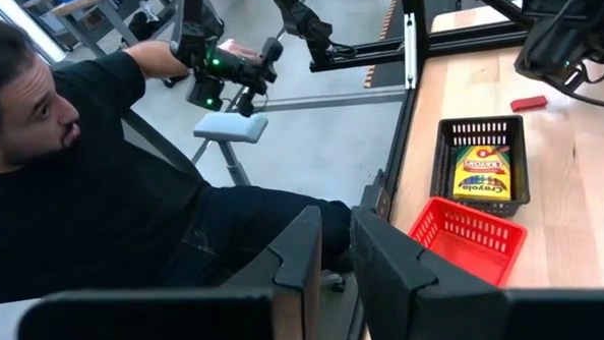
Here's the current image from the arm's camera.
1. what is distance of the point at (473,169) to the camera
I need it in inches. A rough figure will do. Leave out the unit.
19
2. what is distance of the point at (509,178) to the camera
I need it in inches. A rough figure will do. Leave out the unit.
18
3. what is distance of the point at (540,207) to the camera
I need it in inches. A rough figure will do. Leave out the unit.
17
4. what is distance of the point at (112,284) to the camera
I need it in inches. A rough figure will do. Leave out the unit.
26
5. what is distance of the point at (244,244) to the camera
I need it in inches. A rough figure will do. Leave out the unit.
32
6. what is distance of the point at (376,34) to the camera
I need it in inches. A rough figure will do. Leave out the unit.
103
